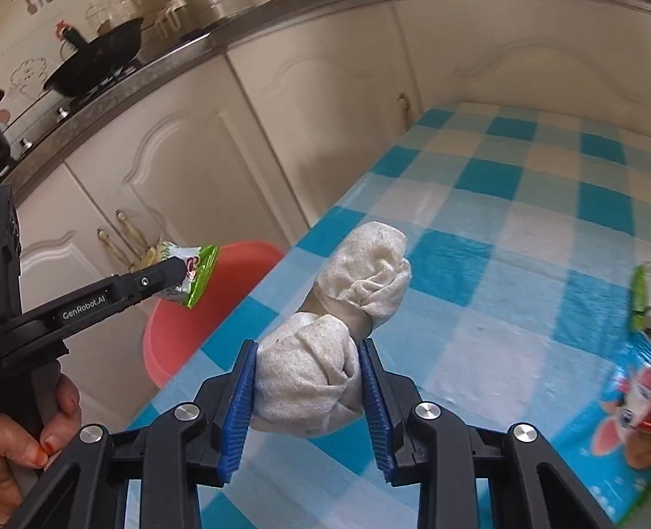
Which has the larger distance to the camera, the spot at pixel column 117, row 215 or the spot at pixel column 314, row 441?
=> the spot at pixel column 117, row 215
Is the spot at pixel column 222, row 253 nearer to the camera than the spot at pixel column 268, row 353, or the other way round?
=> the spot at pixel column 268, row 353
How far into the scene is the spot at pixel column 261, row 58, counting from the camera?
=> 0.557 m
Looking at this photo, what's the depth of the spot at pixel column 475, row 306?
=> 0.183 m
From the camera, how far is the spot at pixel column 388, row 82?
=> 0.452 m
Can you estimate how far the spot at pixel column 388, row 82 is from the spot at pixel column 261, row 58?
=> 0.279 m
